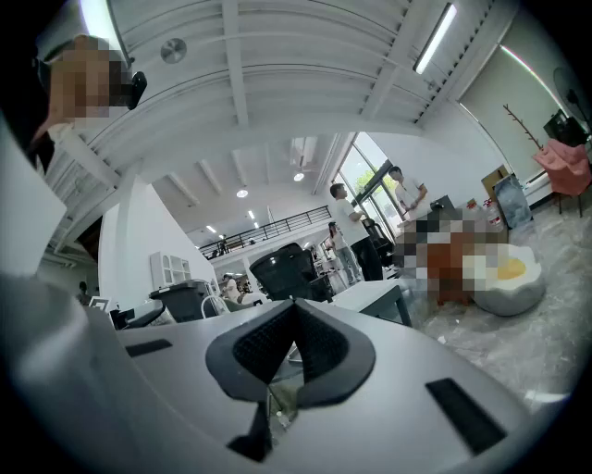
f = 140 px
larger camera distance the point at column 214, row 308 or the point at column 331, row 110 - The point at column 331, row 110
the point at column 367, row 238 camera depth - 5 feet
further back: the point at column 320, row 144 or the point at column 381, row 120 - The point at column 320, row 144
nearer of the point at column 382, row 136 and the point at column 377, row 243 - The point at column 377, row 243
